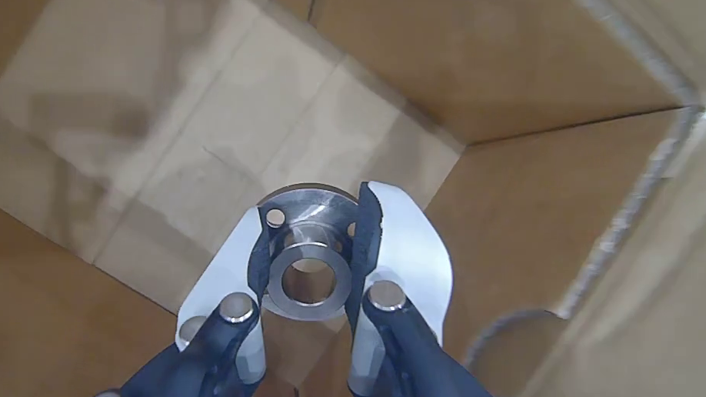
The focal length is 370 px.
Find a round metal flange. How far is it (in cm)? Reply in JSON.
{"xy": [307, 220], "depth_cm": 12.5}
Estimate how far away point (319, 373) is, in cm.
26.1
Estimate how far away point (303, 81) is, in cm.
25.5
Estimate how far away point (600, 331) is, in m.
0.116
